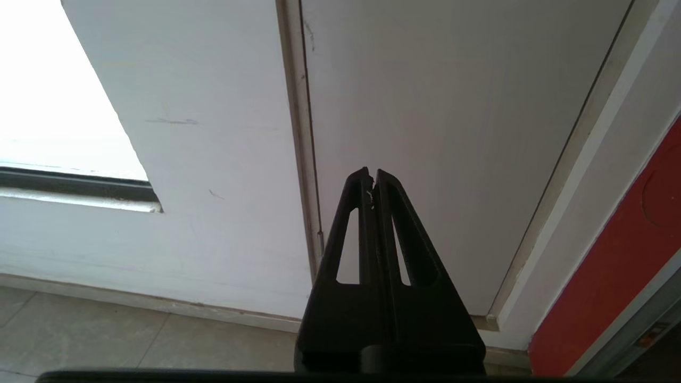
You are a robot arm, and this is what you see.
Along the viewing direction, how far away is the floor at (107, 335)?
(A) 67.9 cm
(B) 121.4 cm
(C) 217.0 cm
B
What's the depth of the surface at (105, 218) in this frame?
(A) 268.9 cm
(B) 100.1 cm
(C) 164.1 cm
B
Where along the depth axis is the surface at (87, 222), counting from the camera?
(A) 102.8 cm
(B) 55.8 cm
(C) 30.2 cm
A
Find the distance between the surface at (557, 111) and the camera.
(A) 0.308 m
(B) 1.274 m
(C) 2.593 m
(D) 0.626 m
D
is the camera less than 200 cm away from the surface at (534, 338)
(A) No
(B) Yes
B
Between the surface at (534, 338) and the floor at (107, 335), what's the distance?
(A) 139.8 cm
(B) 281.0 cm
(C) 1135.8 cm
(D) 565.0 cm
A
